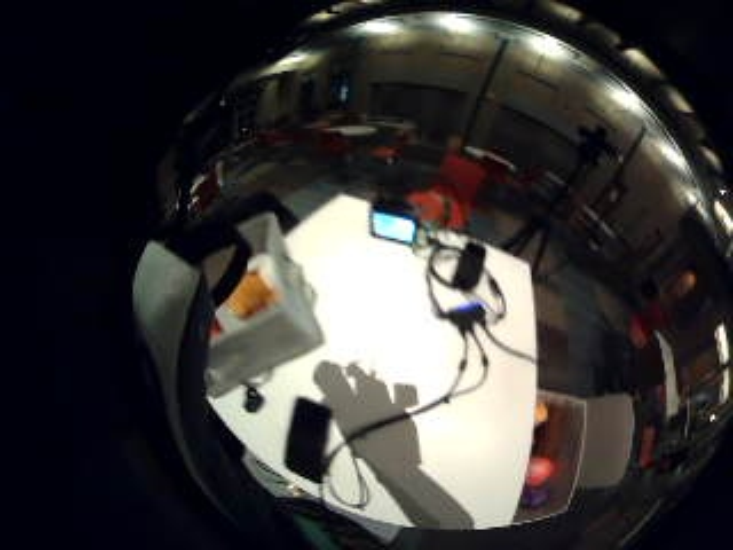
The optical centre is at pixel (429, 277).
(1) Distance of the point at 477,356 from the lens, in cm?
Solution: 38.0 cm.
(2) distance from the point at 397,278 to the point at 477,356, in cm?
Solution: 26.6 cm.
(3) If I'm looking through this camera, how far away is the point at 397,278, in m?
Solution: 0.465 m.
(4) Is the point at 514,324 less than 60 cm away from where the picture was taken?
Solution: Yes.
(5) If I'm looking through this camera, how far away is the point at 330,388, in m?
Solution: 0.301 m.
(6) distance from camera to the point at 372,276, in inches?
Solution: 18.1 in.
